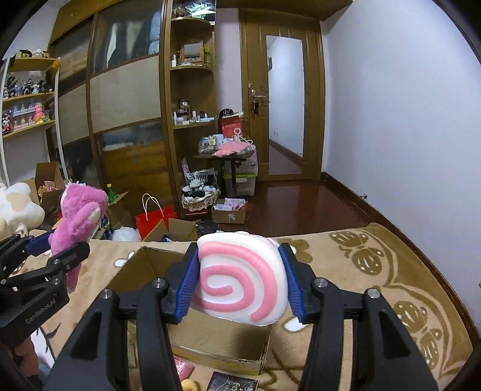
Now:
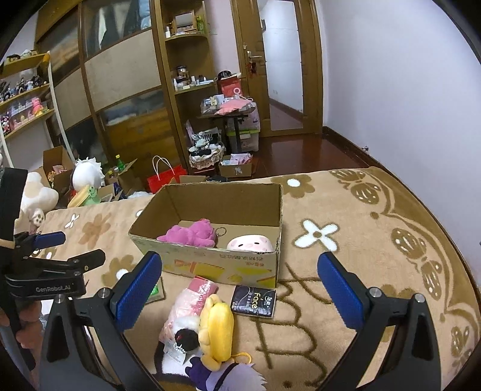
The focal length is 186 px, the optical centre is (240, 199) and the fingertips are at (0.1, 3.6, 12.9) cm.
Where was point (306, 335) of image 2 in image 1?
out of view
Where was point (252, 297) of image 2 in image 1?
[231, 386]
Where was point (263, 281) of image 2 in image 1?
[245, 371]
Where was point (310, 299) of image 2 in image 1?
[295, 387]
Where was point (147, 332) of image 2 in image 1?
out of view
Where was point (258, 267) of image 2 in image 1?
[240, 366]
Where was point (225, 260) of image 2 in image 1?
[202, 356]
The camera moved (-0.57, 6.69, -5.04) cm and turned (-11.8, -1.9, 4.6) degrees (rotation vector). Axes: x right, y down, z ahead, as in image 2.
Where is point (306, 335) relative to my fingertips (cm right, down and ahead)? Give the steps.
Match in image 1: out of view, so can't triangulate
Estimated depth ≈ 20.4 cm
Right of the camera ≈ 9.7 cm
Down from the camera ≈ 19.7 cm
Offset = (right, down, depth) - fingertips = (9.7, 19.7, 20.4) - (0.1, 3.6, 12.9) = (9.6, 16.1, 7.5) cm
Between the fingers? no
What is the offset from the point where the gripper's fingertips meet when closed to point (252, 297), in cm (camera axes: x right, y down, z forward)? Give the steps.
Match in image 1: (231, 386)
Lens distortion: too large to triangulate
Estimated depth ≈ 25.1 cm
Right of the camera ≈ 1.9 cm
Down from the camera ≈ 14.5 cm
Offset = (right, down, depth) - fingertips = (1.9, 14.5, 25.1) - (0.1, 3.6, 12.9) = (1.8, 10.9, 12.2) cm
Between the fingers? no
